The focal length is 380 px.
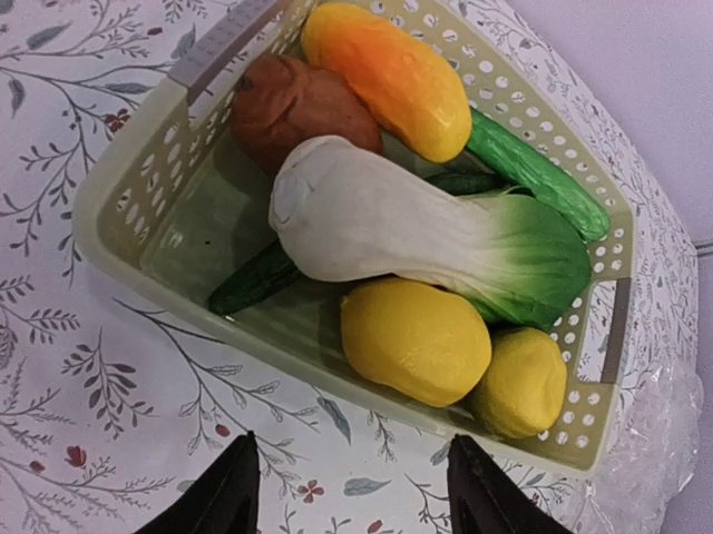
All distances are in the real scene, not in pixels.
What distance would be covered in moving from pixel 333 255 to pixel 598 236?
23.2 cm

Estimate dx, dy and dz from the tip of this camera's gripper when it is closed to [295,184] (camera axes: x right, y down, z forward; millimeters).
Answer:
(-21, -80, 42)

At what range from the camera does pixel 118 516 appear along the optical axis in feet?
0.456

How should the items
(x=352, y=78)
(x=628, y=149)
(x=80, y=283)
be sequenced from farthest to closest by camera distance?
1. (x=628, y=149)
2. (x=352, y=78)
3. (x=80, y=283)

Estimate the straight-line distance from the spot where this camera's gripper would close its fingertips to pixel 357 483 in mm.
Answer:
132

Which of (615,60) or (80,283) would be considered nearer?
(80,283)

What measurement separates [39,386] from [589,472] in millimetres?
306

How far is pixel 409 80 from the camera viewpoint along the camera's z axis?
179 mm

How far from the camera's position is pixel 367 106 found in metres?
0.193

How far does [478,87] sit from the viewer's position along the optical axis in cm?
21.7

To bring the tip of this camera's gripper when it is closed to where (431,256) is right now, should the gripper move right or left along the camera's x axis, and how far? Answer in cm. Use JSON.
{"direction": "right", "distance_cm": 3.2}

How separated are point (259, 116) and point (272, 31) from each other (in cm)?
4.5

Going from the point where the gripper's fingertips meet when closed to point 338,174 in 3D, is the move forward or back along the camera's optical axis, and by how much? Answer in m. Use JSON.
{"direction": "forward", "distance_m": 0.038}

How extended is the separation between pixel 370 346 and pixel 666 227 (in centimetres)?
63.0

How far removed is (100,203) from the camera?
96mm

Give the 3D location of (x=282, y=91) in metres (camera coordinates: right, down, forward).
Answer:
(-0.031, -0.075, 0.153)

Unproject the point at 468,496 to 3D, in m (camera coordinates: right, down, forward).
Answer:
(0.027, 0.055, 0.075)

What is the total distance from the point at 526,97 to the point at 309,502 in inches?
10.94

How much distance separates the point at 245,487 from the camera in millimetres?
81

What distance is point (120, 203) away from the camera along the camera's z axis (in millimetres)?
111

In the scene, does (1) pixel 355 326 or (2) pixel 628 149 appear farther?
(2) pixel 628 149

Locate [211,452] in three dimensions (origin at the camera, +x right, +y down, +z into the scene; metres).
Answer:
(-0.073, 0.097, 0.169)

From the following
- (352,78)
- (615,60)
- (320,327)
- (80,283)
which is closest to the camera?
(80,283)

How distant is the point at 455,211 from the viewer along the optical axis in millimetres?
165

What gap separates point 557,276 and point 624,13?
39.1cm

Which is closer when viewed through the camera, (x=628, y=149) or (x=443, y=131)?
(x=443, y=131)

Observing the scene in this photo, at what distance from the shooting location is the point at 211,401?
0.174 meters
